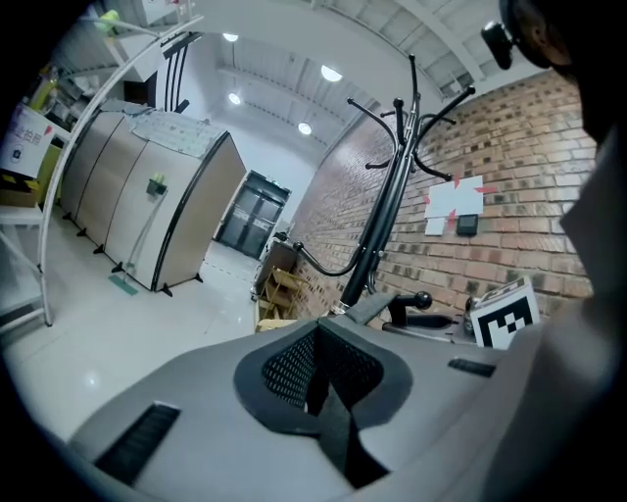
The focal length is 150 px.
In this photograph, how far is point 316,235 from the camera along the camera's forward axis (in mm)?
2029

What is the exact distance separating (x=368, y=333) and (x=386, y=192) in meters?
0.281

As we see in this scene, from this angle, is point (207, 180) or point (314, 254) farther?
point (314, 254)

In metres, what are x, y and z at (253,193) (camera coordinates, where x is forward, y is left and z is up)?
(4.658, 2.130, 1.943)

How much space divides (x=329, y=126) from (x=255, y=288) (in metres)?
5.450

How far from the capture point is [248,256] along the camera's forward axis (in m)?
4.743

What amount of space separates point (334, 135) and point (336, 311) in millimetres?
5998

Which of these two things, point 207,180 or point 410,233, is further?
point 207,180

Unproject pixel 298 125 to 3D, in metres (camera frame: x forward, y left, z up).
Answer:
(4.511, 0.640, 4.666)

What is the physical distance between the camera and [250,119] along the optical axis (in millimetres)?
4090

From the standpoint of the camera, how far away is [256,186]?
183.37 inches

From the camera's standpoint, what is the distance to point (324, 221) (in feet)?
6.641

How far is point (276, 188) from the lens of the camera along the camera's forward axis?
4857 millimetres

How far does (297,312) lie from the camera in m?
1.486

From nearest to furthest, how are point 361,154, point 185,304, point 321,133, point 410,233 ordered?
1. point 410,233
2. point 185,304
3. point 361,154
4. point 321,133

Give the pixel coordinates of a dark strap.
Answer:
[338, 423]

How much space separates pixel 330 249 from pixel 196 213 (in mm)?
1439

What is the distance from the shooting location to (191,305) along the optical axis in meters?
1.211
